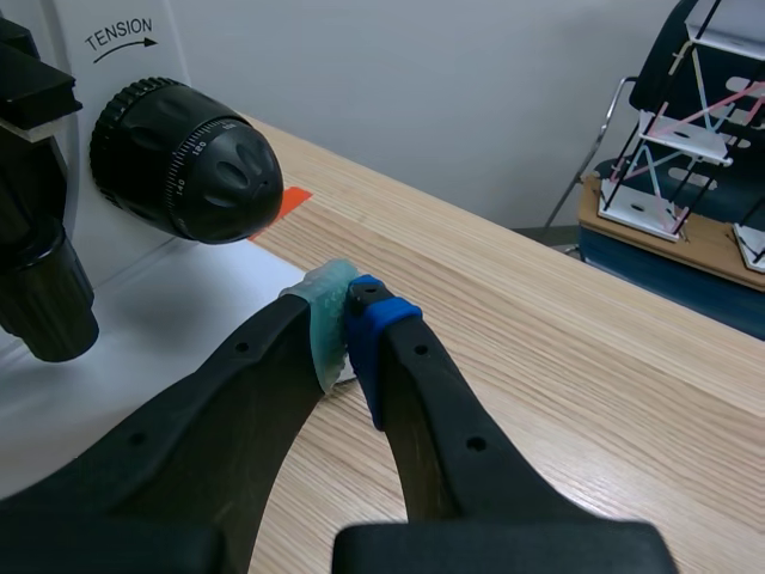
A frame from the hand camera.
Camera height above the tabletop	23 cm.
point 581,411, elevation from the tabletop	0 cm.
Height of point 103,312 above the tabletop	7 cm.
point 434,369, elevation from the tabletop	16 cm.
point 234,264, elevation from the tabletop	6 cm.
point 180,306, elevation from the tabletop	6 cm.
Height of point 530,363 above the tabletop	0 cm.
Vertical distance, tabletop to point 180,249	7 cm.
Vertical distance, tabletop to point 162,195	13 cm.
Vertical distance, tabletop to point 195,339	6 cm.
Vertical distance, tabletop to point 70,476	17 cm.
